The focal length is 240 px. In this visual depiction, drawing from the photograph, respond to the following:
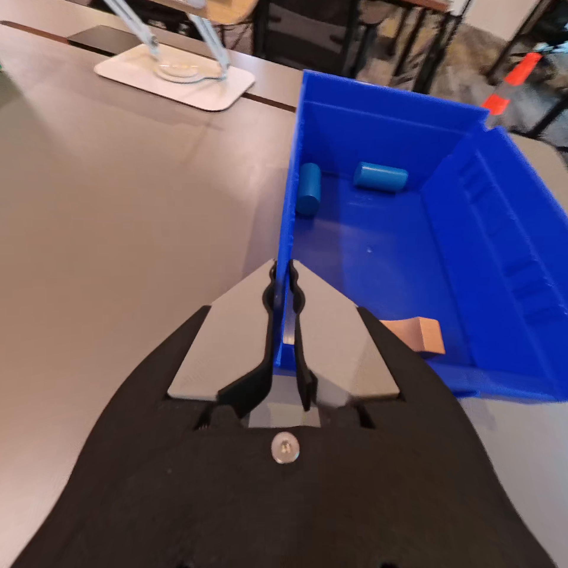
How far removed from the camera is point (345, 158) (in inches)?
12.24

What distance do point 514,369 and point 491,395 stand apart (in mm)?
61

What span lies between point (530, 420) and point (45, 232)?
47.0 centimetres

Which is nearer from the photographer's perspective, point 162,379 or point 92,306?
point 162,379

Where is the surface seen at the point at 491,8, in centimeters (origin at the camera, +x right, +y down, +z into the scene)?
(348.3, -462.3, 399.4)

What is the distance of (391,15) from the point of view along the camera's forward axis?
359.6 cm

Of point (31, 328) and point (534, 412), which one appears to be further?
point (534, 412)

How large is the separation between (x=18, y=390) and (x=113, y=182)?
0.22 meters

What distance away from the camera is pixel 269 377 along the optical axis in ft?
0.25

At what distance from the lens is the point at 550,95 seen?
3.05 metres

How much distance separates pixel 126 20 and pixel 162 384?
22.28 inches

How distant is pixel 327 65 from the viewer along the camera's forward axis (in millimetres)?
1176

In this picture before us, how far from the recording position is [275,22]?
1163mm

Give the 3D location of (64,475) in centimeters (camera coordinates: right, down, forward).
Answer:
(-13.4, 11.8, 14.6)

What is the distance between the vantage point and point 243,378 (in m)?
0.07

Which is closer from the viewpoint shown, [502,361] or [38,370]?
[38,370]

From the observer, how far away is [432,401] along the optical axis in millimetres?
63

